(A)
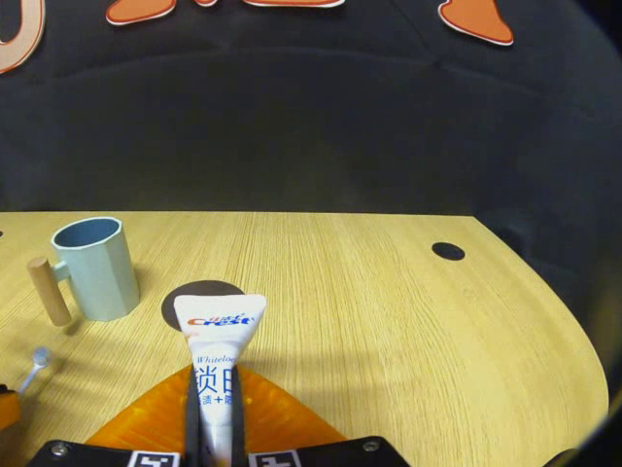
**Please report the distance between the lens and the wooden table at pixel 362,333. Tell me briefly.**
Roughly 280 millimetres.

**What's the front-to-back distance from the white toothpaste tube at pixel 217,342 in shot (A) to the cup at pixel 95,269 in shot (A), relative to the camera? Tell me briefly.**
About 80 millimetres.

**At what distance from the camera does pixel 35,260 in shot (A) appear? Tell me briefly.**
About 177 millimetres.

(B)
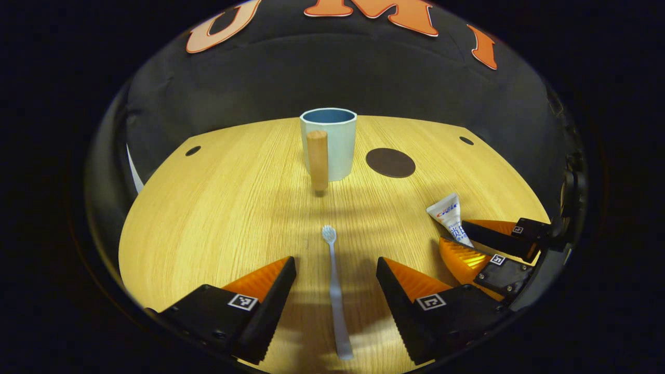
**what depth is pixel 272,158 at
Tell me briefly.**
Looks like 290 millimetres.

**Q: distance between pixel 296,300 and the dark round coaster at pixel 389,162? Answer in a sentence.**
I get 264 millimetres.

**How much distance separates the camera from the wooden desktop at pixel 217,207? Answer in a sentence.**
I'd estimate 205 millimetres.

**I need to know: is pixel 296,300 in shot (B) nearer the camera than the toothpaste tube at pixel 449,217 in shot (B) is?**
Yes

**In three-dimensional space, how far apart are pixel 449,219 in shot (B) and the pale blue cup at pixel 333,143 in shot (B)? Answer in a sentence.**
I get 178 millimetres.

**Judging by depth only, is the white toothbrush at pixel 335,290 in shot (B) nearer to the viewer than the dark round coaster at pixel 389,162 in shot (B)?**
Yes

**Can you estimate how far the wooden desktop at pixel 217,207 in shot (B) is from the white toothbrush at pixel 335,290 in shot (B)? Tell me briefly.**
About 205 millimetres, straight-line.

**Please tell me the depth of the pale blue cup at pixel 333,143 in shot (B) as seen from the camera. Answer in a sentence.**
I'd estimate 191 millimetres.

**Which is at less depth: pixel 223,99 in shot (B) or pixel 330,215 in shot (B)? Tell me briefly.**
Pixel 330,215 in shot (B), it seems.

